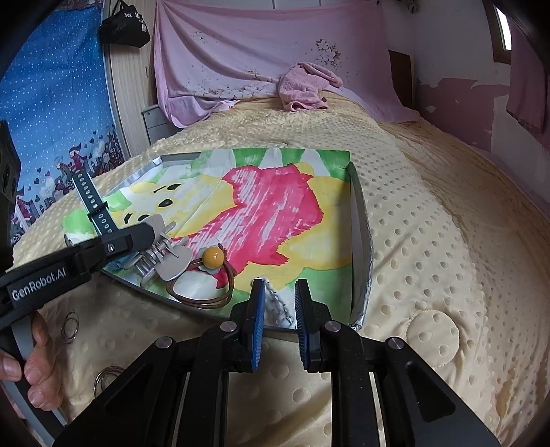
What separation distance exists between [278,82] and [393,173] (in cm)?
105.5

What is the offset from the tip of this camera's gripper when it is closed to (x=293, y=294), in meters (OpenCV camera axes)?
(0.011, 0.010, 0.024)

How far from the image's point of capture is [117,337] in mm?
116

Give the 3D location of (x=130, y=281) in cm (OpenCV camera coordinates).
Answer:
(-11.9, 4.0, 13.9)

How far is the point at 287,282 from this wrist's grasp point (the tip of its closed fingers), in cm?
3.4

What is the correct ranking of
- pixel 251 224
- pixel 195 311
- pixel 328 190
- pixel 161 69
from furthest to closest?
pixel 161 69 → pixel 328 190 → pixel 251 224 → pixel 195 311

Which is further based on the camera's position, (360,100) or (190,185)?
(360,100)

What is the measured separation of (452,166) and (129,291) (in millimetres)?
826

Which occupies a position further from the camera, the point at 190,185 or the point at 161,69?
the point at 161,69

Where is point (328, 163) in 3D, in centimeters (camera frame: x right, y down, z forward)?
(7.3, -9.7, 28.0)

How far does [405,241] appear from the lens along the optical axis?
18.5 centimetres

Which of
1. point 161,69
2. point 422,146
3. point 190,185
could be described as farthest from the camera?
point 161,69

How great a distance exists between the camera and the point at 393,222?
206mm

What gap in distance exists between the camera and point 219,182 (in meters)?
0.298

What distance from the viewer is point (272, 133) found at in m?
0.525

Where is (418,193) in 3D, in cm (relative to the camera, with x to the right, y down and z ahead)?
(21.0, -5.7, 25.8)

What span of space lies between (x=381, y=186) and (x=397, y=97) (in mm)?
1348

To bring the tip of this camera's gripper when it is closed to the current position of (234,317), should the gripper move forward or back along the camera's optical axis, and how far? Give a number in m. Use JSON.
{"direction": "back", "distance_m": 0.044}

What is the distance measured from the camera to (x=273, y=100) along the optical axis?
38.05 inches

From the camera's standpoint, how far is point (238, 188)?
283 mm

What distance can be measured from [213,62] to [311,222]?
4.616ft

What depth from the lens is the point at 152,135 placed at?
1.154 meters

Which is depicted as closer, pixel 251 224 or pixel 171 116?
pixel 251 224

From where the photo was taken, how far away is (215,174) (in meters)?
0.314

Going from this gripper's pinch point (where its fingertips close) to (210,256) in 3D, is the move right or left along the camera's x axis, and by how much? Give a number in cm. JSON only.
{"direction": "left", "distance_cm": 5.2}

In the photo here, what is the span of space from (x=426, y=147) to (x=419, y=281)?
740 millimetres

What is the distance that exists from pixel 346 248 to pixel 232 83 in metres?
1.270
